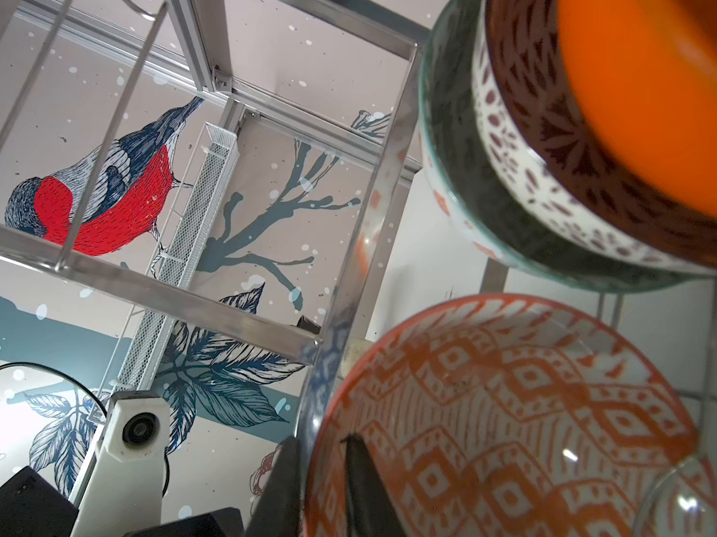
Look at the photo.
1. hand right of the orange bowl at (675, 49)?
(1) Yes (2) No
2
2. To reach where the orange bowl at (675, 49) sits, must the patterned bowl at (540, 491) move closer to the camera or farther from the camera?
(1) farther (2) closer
2
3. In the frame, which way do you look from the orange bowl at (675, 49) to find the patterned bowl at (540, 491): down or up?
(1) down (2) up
1
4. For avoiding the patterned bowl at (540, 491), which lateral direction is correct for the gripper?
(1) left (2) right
1
